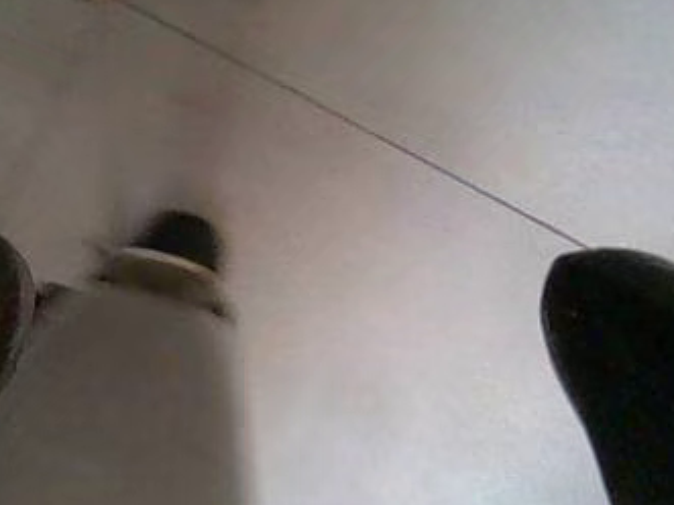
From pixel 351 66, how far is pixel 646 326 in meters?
0.548

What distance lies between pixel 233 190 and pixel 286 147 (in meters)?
0.052

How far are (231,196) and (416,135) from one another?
0.147m

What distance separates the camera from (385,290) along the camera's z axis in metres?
0.643

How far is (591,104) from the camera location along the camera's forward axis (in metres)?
0.640

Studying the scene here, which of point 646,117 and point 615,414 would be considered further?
point 646,117

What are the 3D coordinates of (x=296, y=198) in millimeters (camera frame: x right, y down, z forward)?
(-32, -41, 626)

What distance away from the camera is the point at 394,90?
0.621 meters

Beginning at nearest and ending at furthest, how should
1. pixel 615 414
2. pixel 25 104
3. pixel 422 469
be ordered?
pixel 615 414 < pixel 25 104 < pixel 422 469

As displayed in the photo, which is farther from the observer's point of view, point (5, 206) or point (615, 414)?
point (5, 206)

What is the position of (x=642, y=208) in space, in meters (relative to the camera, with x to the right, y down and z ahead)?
(0.226, -0.034, 0.655)

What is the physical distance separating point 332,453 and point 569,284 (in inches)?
22.51

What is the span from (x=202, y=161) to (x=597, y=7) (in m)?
0.314

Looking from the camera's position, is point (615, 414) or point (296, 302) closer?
point (615, 414)

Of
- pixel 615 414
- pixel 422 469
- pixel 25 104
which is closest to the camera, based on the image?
pixel 615 414

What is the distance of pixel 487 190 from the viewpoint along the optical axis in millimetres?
641

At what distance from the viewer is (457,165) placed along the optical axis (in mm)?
636

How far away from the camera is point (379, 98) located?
62.1 centimetres

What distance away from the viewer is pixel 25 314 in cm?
10.4

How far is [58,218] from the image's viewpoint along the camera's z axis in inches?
23.94

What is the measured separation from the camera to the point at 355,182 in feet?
2.064

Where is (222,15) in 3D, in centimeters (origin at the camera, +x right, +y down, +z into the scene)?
(-8.4, -17.6, 59.5)

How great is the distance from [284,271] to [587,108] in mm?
257
